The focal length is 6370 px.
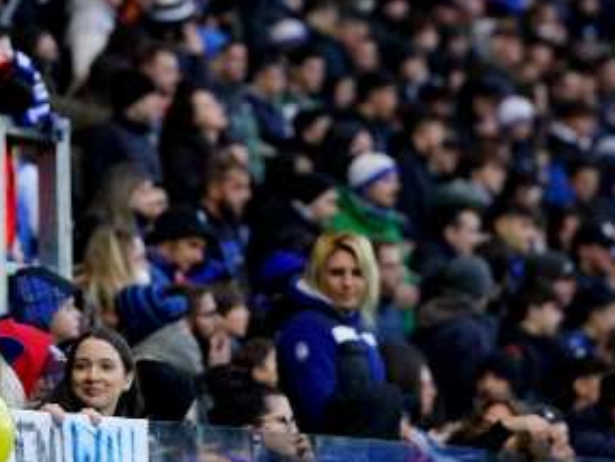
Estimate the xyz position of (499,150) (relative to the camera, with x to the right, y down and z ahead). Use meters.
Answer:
(1.12, -0.47, 37.35)

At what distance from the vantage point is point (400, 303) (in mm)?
29230

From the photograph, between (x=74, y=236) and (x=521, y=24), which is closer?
(x=74, y=236)

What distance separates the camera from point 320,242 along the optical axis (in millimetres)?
23578

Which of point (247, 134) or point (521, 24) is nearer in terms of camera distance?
point (247, 134)

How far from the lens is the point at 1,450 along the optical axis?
1680 centimetres

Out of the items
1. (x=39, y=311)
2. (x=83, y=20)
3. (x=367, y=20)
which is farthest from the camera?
(x=367, y=20)

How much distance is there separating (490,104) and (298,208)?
1125 cm

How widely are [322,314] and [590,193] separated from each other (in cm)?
1728

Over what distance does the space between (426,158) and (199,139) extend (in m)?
6.29

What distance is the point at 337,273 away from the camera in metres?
23.3

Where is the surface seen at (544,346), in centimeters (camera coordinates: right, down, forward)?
(109, 53, 2925)

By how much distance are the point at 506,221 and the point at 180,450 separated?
14332 mm

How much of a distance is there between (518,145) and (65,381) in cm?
2145

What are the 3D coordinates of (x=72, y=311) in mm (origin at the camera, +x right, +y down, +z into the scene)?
(-813, 280, 22010)

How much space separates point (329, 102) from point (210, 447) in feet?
59.2

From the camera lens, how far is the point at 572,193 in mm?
40549

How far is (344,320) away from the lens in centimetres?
2324

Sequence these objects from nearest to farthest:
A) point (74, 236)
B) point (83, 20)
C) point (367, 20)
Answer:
point (74, 236), point (83, 20), point (367, 20)

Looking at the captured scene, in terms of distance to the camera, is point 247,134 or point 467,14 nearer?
point 247,134

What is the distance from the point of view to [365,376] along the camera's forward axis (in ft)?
74.3

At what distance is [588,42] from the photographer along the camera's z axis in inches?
1966

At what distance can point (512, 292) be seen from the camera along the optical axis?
102 ft
